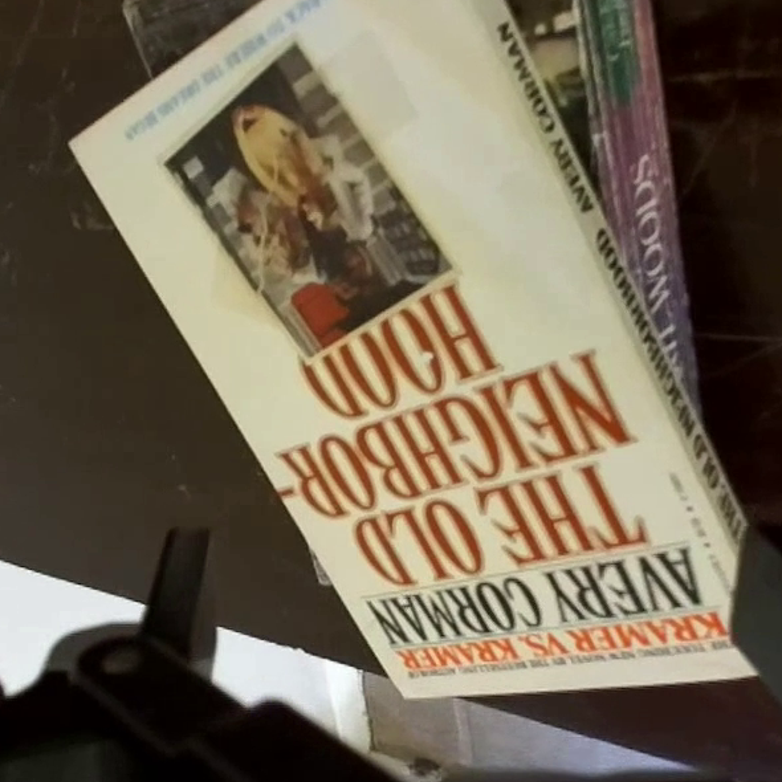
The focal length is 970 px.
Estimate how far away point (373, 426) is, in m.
0.23
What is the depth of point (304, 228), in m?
0.21
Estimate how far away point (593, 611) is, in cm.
22.5
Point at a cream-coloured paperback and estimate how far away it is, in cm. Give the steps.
Position in the image: (424, 390)
Opposite edges: (255, 4), (580, 691)
Size in pixels = sqrt((580 - 255)**2 + (691 - 4)**2) = 760 px
Real size ~ 17.4 cm
Depth = focal length * real size / size in pixels = 970 * 17.4 / 760 = 22.2 cm
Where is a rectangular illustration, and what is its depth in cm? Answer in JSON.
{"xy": [313, 207], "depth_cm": 21.1}
